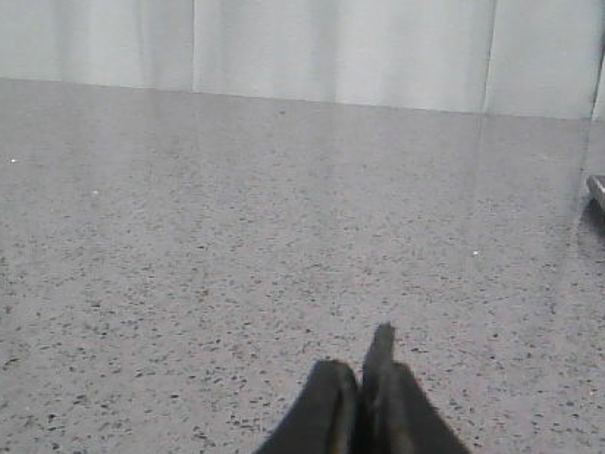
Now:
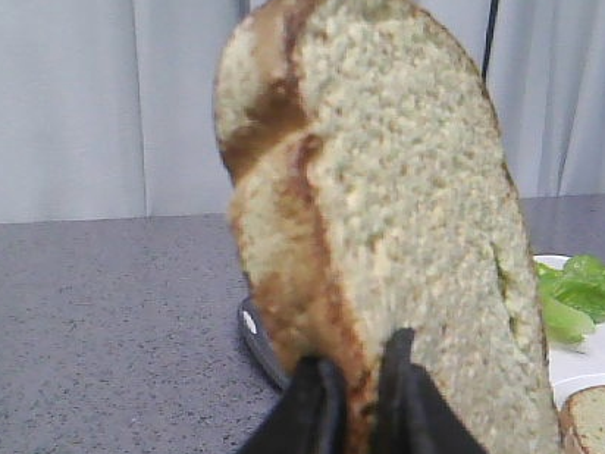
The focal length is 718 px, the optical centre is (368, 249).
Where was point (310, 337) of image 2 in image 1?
moved
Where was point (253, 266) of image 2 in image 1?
moved
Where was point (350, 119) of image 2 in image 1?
out of view
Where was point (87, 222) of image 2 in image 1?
[426, 112]
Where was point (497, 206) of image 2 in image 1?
out of view
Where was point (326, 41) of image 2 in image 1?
out of view
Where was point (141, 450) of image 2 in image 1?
[484, 277]
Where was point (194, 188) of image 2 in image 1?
[535, 88]
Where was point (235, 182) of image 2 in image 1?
moved
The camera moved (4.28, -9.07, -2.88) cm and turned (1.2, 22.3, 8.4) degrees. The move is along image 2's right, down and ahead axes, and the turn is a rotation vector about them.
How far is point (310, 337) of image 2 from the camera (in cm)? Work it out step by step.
Match in image 1: it moved, so can't triangulate
Depth ≈ 11.4 cm
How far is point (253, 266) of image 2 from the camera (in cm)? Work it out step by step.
Match in image 1: it moved, so can't triangulate
Depth ≈ 11.7 cm
